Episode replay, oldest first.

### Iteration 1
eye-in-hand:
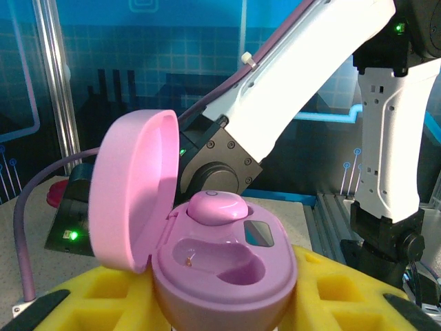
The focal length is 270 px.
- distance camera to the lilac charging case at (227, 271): 7 cm
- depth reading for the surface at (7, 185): 64 cm
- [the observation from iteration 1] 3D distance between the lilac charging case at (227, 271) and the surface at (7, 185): 77 cm

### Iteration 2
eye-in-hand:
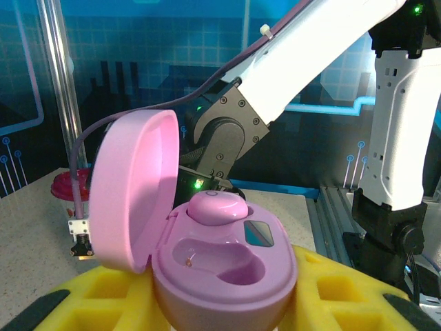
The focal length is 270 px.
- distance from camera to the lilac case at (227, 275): 7 cm
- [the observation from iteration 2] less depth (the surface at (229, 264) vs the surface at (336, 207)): The surface at (229, 264)
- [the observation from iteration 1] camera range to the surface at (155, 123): 7 cm
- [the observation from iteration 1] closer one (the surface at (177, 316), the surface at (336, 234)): The surface at (177, 316)
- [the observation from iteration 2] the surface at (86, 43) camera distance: 71 cm
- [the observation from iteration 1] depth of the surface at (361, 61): 30 cm
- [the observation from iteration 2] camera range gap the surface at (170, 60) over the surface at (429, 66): 40 cm
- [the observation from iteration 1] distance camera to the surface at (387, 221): 35 cm
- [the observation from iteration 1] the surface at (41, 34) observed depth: 68 cm
